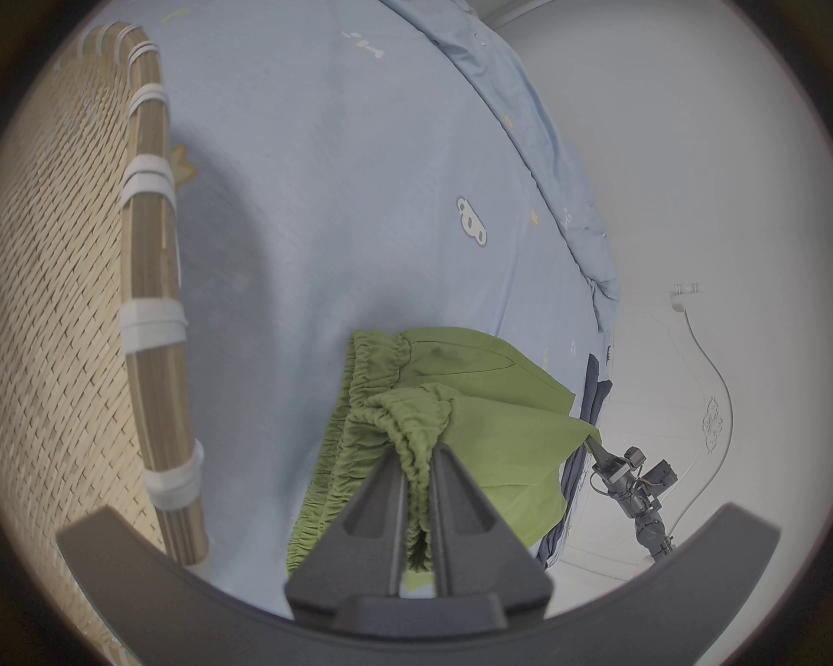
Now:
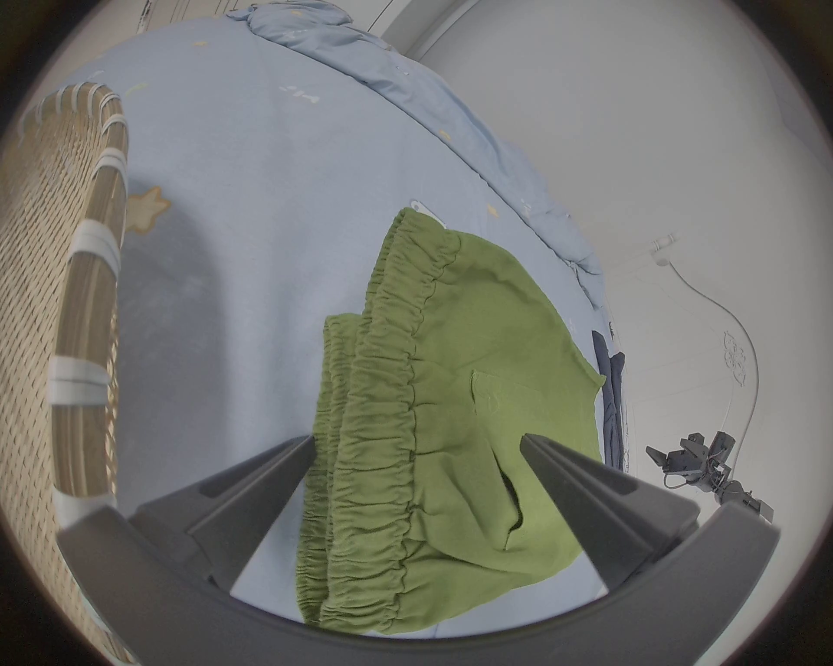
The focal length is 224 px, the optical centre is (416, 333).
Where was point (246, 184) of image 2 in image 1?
[285, 155]
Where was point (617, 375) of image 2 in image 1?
[599, 400]
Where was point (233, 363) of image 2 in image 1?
[257, 370]
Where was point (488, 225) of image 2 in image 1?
[526, 234]
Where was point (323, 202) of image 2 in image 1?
[368, 191]
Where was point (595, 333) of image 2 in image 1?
[591, 356]
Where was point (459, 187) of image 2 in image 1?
[509, 186]
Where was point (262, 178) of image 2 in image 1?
[304, 150]
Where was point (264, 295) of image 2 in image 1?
[294, 300]
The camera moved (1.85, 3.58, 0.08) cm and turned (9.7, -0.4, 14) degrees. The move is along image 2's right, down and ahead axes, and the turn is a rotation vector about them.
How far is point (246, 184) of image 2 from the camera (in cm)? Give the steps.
Match in image 1: (285, 155)
Lens distortion: too large to triangulate
Depth ≈ 10.7 cm
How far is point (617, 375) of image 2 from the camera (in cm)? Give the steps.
Match in image 1: (599, 400)
Lens distortion: too large to triangulate
Depth ≈ 59.9 cm
